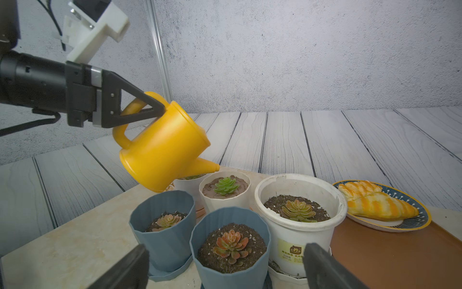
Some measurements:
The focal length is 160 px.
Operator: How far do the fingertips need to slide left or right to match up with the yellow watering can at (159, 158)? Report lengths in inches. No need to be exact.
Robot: Left 4 in
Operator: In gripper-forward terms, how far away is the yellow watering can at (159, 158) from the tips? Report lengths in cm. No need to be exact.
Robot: 15 cm
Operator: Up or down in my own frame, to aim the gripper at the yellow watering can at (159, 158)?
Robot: Down
